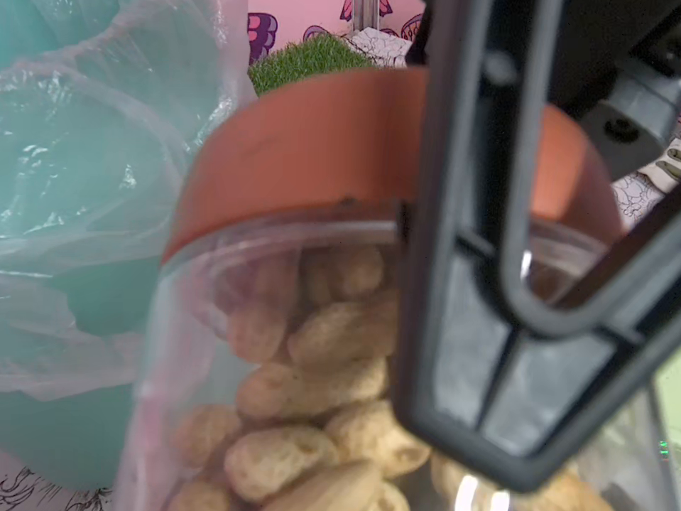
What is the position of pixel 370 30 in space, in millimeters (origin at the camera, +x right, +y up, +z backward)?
(54, 351, -794)

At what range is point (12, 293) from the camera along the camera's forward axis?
176 mm

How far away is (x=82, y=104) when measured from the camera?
17.3cm

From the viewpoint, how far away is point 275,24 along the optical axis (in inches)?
26.87

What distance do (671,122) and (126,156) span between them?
0.176 metres

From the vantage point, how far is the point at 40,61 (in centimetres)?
16.8

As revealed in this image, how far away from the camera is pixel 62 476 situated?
0.314 m

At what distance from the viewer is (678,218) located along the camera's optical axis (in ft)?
0.146

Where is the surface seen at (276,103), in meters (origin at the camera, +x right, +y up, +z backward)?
(-0.009, 0.022, -0.075)

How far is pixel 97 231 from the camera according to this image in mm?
174

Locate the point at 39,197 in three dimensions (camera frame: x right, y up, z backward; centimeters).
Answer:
(-9.4, 1.7, -16.6)

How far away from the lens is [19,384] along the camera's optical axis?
21.0 centimetres

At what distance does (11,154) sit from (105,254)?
38 mm

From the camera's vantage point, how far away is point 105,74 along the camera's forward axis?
182mm
